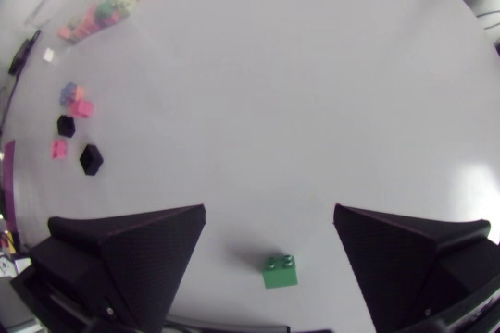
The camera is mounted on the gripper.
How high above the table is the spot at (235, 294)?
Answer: about 0.0 cm
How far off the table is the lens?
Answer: about 21.6 cm
